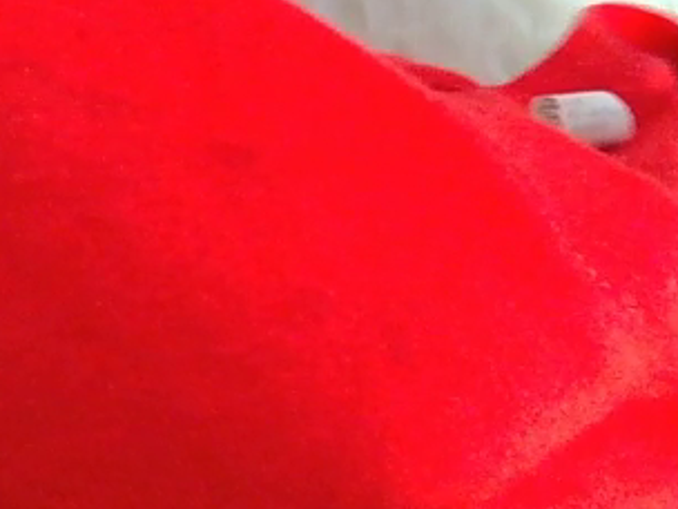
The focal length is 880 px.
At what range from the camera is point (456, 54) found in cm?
27.8

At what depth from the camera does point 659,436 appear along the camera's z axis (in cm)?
19.6

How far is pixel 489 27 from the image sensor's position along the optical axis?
0.954 ft

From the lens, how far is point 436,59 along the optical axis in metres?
0.271

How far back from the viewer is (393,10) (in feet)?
0.852

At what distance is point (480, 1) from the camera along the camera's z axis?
288 millimetres
